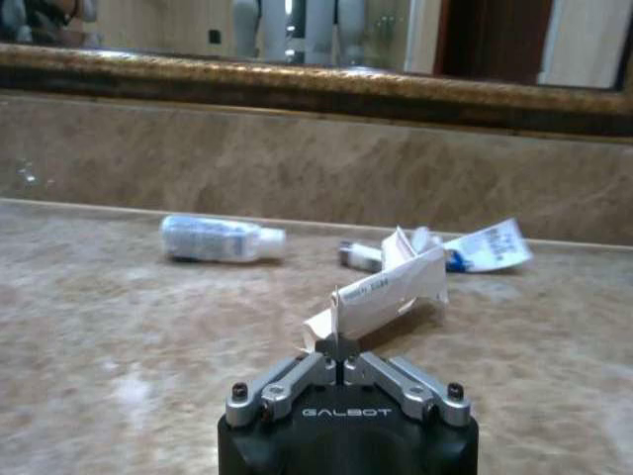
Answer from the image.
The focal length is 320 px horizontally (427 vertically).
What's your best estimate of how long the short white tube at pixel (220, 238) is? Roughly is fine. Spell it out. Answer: five inches
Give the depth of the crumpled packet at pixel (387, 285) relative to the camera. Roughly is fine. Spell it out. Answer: ten inches
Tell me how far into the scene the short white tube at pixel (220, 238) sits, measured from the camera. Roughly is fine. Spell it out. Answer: fourteen inches
